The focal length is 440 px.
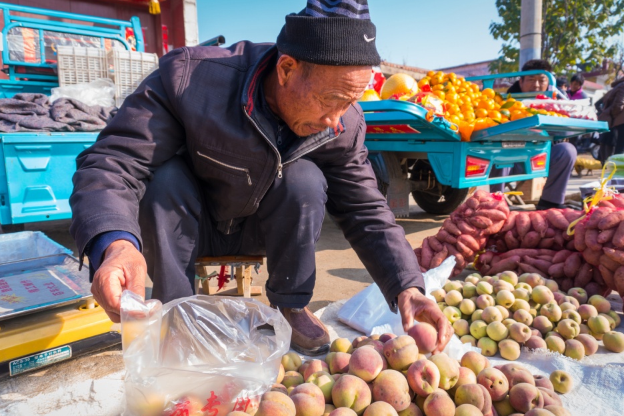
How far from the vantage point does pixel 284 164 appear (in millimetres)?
1575

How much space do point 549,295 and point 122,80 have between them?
13.4 ft

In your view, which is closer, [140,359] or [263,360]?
[140,359]

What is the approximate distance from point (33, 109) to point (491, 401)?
3.62 metres

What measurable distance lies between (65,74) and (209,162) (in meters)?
3.44

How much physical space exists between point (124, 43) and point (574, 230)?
184 inches

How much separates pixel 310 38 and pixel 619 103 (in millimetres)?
7438

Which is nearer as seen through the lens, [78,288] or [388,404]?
[388,404]

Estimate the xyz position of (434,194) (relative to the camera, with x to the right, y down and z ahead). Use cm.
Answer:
(137, -15, 497)

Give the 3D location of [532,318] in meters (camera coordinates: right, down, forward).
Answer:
(0.94, 0.47, 1.88)

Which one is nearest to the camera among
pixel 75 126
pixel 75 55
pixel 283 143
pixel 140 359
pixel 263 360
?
pixel 140 359

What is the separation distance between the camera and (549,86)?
5.23m

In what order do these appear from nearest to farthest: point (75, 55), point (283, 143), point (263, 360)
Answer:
point (263, 360) → point (283, 143) → point (75, 55)

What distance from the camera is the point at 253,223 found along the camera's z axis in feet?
6.03

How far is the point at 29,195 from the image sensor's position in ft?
10.00

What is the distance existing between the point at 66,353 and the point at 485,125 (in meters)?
3.26

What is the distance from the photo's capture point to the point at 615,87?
6929 mm

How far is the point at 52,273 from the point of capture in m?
2.04

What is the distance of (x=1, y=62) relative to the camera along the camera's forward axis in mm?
5483

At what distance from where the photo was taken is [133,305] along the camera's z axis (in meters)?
0.94

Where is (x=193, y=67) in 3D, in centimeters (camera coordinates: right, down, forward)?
(-40, -47, 148)

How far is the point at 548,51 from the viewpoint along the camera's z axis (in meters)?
11.8

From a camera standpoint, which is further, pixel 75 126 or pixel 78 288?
pixel 75 126
